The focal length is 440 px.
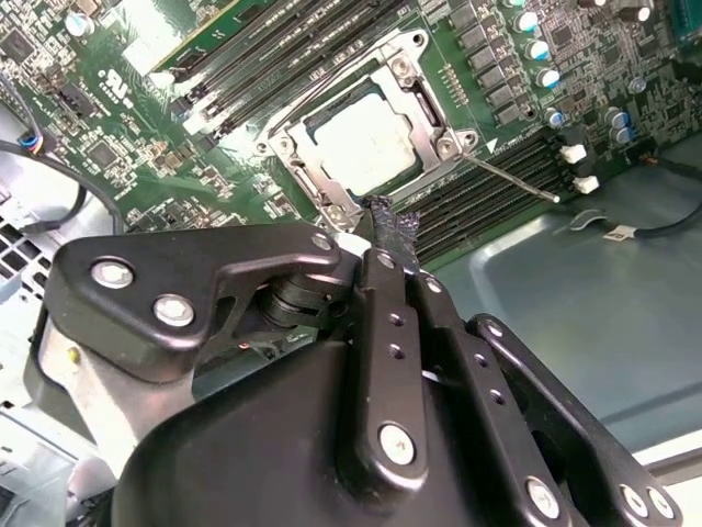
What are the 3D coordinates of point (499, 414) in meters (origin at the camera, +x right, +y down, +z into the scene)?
(0.027, 0.028, 0.078)

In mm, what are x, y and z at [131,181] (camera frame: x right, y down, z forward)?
(-121, -44, 240)

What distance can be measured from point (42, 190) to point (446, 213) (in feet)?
0.78

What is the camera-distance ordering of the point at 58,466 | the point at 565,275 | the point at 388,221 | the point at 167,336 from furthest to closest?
the point at 58,466 → the point at 565,275 → the point at 388,221 → the point at 167,336

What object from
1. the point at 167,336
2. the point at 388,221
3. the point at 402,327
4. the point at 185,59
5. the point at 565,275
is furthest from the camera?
the point at 565,275

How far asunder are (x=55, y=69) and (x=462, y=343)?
0.754 ft

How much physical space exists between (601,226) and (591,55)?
83 millimetres

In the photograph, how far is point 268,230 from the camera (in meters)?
0.11

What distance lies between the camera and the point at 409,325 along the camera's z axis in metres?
0.09

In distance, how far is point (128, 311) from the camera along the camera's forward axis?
2.59 inches

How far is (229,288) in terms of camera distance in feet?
0.29

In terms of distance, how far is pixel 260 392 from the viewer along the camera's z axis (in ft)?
0.23

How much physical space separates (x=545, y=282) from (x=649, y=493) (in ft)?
0.48

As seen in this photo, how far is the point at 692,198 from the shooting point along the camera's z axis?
0.647ft

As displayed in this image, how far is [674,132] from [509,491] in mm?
240

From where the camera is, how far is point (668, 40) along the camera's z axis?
20.2cm

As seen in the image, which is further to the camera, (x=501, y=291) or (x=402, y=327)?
(x=501, y=291)

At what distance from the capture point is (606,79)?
8.34 inches

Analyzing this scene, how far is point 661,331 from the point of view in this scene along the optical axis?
16.4 cm

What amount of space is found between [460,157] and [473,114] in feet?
0.07

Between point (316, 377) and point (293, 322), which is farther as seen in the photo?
point (293, 322)

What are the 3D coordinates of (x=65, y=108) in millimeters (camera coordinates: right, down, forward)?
(-145, -78, 219)

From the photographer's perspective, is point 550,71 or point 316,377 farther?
point 550,71
